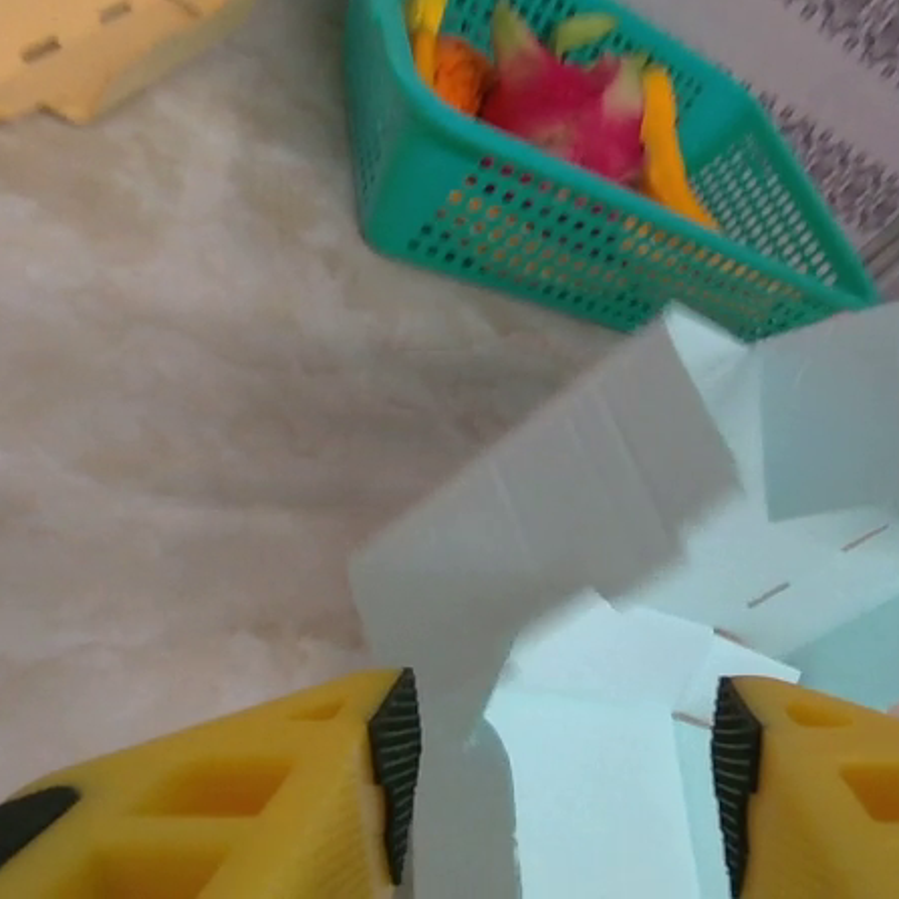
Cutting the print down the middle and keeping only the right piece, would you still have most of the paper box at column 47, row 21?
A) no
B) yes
A
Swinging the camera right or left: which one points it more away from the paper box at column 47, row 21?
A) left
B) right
B
